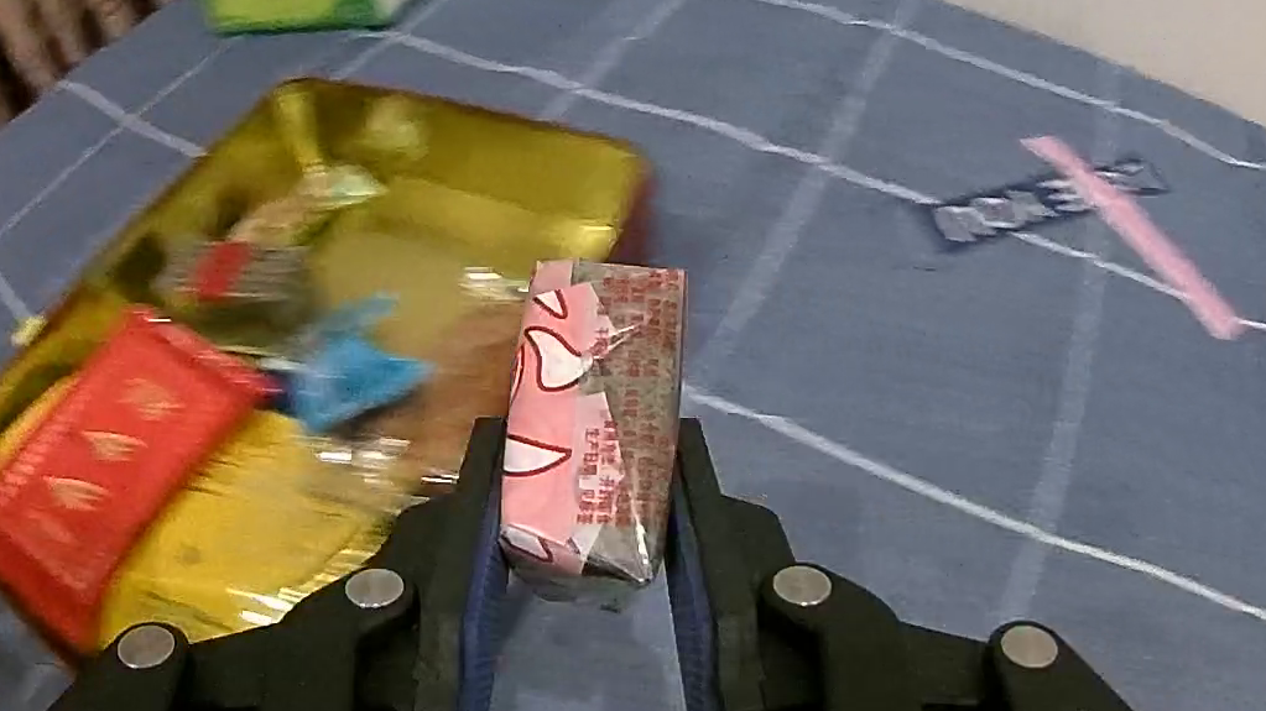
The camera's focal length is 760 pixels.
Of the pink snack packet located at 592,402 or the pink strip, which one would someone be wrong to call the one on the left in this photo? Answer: the pink strip
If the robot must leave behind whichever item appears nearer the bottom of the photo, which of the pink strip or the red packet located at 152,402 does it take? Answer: the pink strip
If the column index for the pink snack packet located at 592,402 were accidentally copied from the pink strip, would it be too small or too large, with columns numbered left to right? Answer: too large
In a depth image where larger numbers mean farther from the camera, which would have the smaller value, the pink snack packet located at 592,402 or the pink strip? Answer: the pink snack packet
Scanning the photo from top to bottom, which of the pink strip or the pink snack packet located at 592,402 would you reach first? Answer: the pink strip
